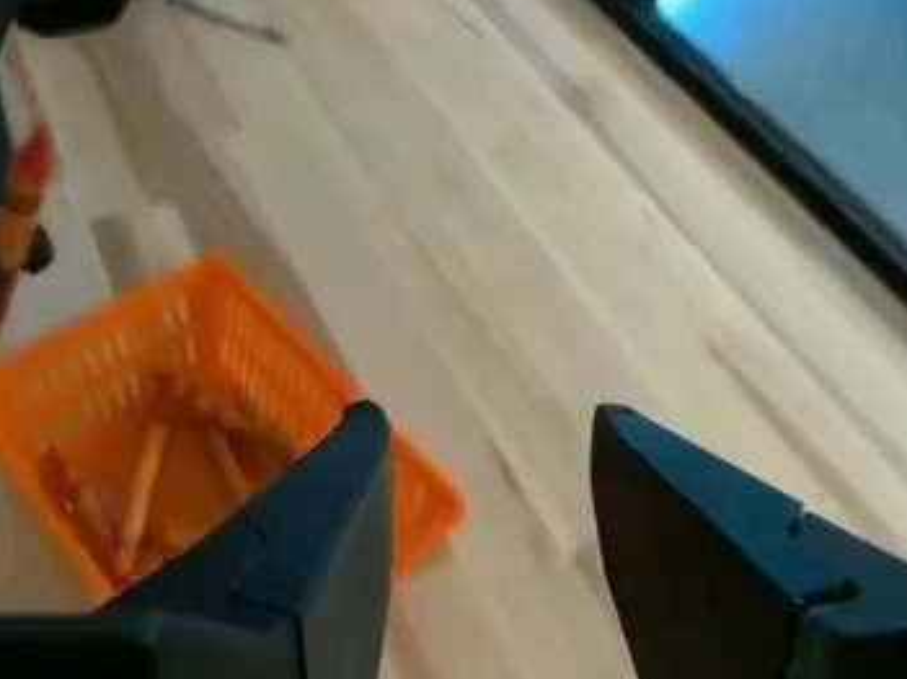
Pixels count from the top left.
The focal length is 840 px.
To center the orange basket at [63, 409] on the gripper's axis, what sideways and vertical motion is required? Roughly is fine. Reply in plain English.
The alignment correction needed for the orange basket at [63, 409] in the gripper's frame is 0.15 metres to the left and 0.10 metres down.
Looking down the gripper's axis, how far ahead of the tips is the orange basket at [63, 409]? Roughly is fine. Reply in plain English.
The forward offset of the orange basket at [63, 409] from the gripper's fingertips along the tool axis is 0.20 metres.
